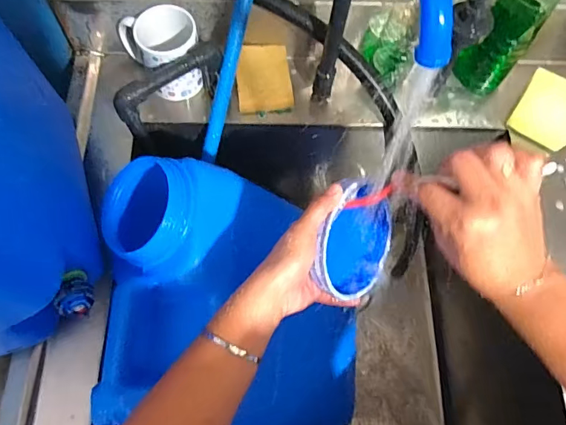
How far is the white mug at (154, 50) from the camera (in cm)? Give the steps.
Opposite edges: (172, 4), (172, 101)
Physical span ≈ 13.1 cm
Apparent span = 101 - 4 = 97 px
Focal length ≈ 450 px
Distance from the camera = focal length · physical span / apparent span = 450 · 13.1 / 97 = 60.8 cm
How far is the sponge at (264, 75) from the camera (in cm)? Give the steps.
Opposite edges: (264, 44), (264, 113)
Physical span ≈ 9.5 cm
Apparent span = 113 - 44 = 69 px
Distance from the camera = focal length · physical span / apparent span = 450 · 9.5 / 69 = 62.0 cm
